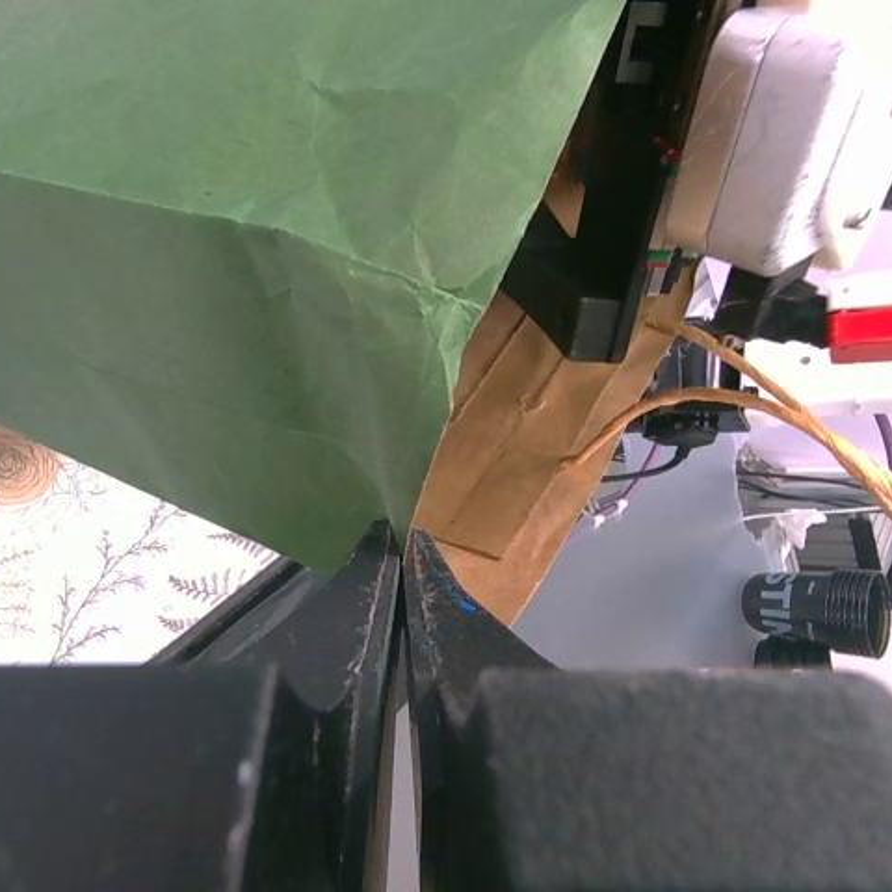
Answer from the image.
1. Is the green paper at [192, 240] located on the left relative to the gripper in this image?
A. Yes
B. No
A.
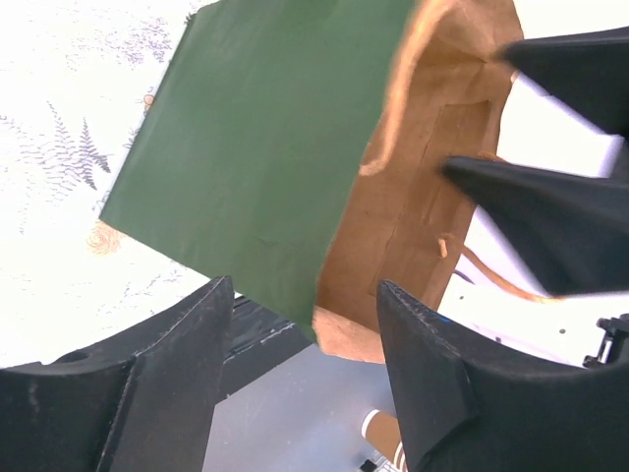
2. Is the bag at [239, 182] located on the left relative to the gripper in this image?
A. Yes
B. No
A.
